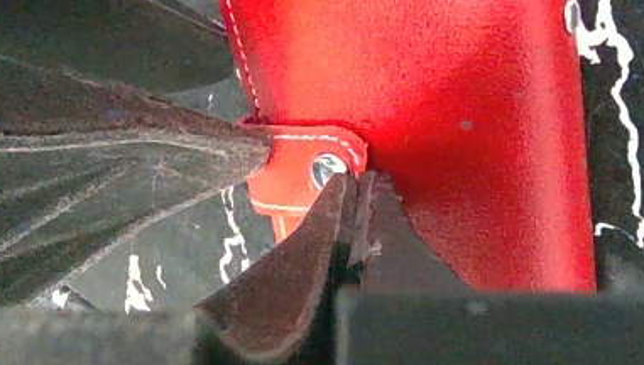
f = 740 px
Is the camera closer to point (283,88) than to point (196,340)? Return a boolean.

false

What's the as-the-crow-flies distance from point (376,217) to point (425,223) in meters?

0.037 meters

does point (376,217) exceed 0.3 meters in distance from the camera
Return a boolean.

false

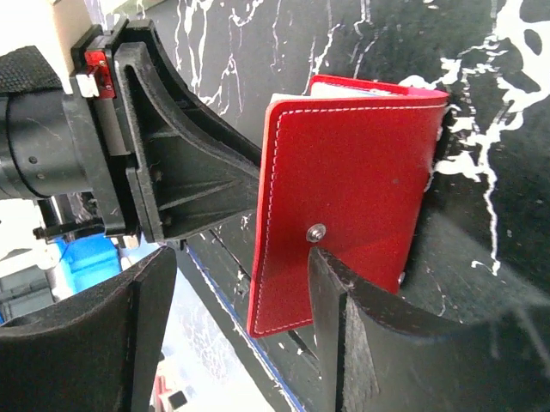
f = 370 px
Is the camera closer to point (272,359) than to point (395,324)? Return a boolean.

false

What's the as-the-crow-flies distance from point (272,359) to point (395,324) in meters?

0.311 meters

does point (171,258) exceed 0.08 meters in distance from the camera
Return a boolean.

true

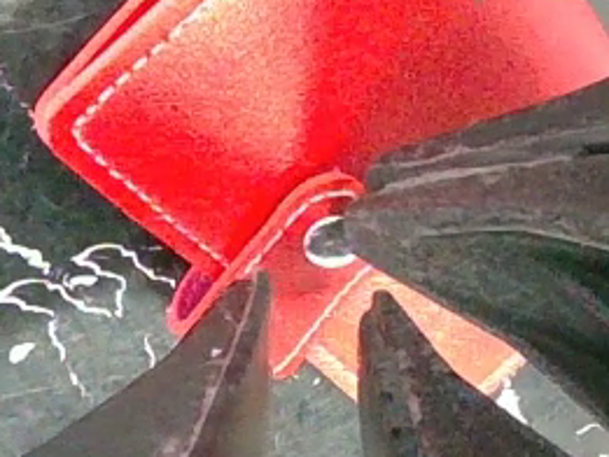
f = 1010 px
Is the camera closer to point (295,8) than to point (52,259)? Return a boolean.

true

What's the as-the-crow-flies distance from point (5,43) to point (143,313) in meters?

0.054 meters

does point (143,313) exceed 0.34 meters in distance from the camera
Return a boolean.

false

